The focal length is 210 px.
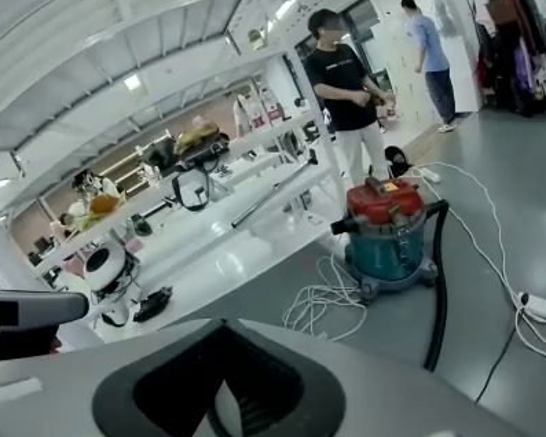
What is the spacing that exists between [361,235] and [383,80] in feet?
16.69

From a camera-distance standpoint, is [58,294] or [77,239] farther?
[77,239]

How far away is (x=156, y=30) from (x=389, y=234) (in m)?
1.55

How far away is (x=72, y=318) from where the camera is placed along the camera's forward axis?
0.11 m

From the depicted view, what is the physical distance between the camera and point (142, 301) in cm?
144.2

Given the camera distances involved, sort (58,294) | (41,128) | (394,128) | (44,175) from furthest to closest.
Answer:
(394,128) → (41,128) → (44,175) → (58,294)

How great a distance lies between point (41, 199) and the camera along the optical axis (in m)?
0.95

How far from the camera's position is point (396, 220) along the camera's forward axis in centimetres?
70.9

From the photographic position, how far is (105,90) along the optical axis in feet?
3.34

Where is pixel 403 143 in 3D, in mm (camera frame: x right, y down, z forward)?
(1988, -1082, 2890)

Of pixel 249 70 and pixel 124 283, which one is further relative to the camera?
pixel 249 70

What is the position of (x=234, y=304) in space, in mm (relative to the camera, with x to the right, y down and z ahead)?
(-204, 488, 1116)

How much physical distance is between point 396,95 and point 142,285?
4544mm

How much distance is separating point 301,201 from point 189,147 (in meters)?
1.30

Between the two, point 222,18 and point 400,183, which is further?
point 222,18

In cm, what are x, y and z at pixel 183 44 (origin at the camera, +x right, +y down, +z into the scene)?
(-59.6, -130.1, 116.0)

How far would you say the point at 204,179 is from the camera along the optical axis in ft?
3.21

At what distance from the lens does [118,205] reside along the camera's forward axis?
1.05 metres

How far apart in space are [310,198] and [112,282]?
74.59 inches

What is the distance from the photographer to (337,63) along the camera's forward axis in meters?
1.34

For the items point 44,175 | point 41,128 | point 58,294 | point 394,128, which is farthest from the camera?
point 394,128

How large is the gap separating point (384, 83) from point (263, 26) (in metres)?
2.93

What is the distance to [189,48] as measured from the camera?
3.993 ft
